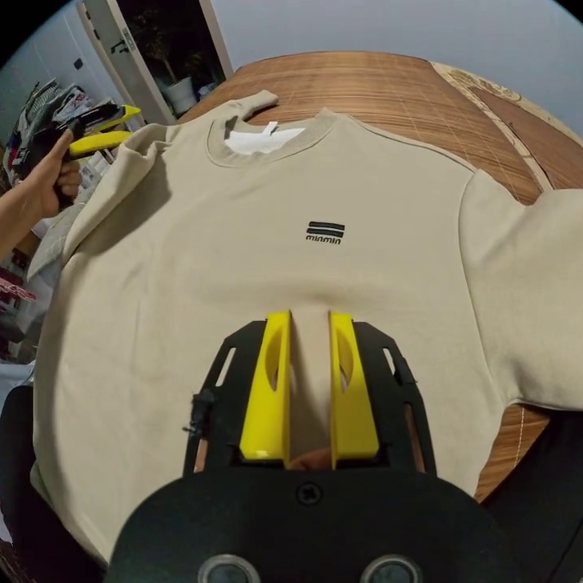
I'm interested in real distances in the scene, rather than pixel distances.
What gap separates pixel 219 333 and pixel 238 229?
0.118m

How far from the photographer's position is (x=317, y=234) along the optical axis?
219 mm

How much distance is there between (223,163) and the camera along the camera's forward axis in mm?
317

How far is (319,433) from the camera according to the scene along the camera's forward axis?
0.463 ft

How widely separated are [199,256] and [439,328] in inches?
9.70

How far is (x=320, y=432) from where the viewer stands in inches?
5.56

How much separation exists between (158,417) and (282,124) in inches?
17.93

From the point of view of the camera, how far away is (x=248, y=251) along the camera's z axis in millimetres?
229

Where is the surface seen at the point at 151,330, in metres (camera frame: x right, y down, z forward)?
(-0.152, 0.037, 0.217)

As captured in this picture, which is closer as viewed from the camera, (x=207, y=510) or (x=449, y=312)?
(x=207, y=510)

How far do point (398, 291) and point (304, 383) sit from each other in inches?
4.23

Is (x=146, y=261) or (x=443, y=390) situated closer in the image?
(x=443, y=390)

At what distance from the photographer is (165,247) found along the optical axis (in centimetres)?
26.6

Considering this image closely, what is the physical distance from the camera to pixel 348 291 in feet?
0.606

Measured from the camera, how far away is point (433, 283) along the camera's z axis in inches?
6.62

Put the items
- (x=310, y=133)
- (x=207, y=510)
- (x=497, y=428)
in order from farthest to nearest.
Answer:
(x=310, y=133), (x=497, y=428), (x=207, y=510)

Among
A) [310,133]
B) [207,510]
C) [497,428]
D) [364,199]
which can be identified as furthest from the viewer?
[310,133]

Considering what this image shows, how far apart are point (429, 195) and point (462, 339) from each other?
161 millimetres

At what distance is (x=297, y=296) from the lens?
0.637 feet

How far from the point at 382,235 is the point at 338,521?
21.4 centimetres

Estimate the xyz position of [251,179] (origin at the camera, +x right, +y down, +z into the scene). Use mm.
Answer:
(-54, -149, 283)

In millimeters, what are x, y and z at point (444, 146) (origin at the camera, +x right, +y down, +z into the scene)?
(226, -239, 263)

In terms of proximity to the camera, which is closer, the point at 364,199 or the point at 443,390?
the point at 443,390
